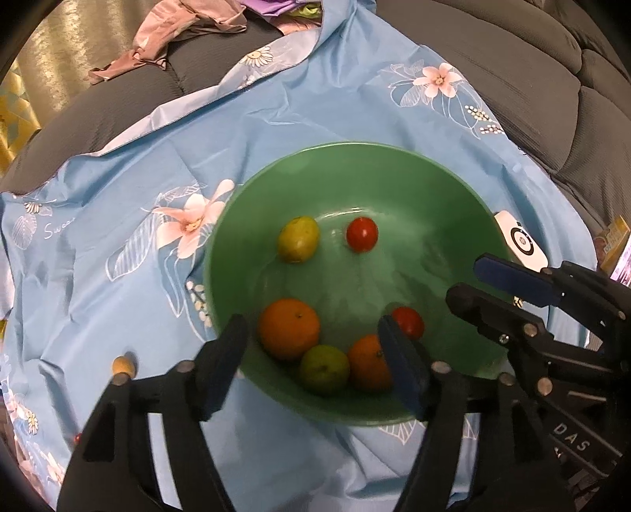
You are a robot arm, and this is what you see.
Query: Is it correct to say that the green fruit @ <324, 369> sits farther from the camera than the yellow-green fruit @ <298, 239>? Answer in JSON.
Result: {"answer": "no"}
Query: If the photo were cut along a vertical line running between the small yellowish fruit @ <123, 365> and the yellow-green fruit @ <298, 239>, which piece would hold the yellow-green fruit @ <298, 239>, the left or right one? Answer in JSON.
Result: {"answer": "right"}
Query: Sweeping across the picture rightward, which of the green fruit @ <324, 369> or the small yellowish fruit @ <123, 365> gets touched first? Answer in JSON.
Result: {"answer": "the small yellowish fruit"}
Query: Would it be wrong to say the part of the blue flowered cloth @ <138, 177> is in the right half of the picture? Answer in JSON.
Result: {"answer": "yes"}
